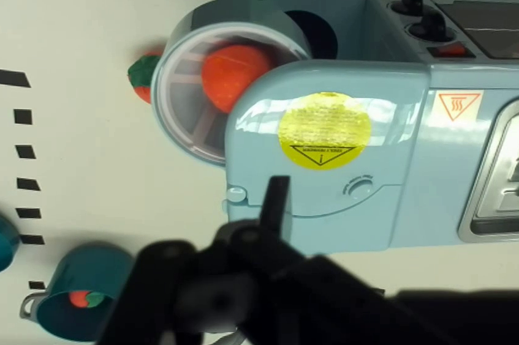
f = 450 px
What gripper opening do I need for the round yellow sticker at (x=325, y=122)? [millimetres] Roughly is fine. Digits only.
65
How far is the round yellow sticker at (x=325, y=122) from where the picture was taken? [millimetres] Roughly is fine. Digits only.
307
